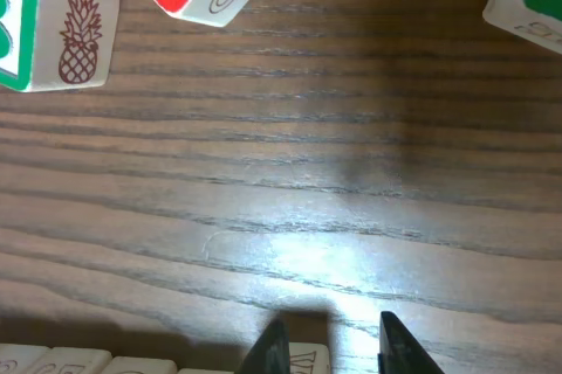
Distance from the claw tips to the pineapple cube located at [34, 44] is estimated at 10.4 cm.
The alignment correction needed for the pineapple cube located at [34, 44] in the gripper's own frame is 7.1 cm to the left and 6.9 cm up.
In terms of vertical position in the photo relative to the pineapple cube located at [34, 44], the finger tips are further down.
